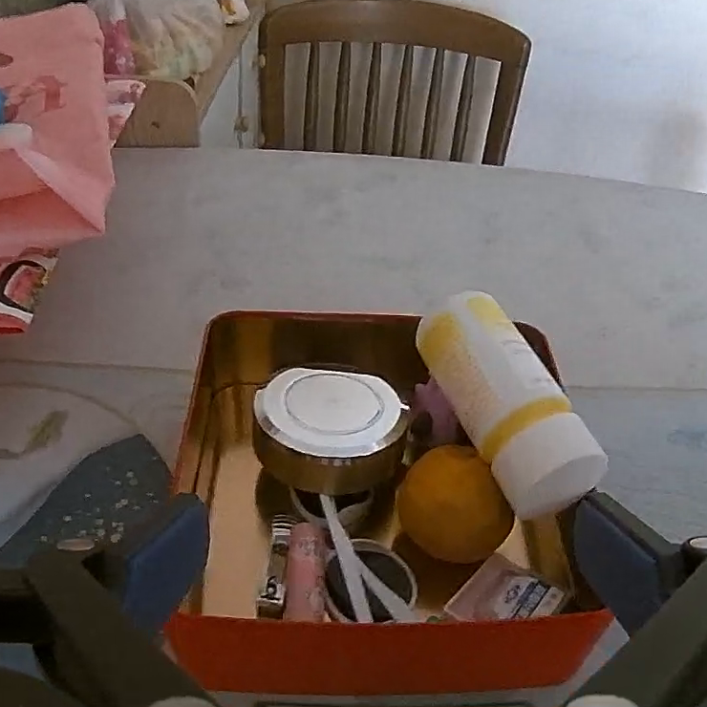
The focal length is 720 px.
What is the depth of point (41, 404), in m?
0.39
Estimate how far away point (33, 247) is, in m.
0.33
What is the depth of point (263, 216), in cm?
57.4
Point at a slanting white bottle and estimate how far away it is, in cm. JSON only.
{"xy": [541, 454], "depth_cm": 27.6}
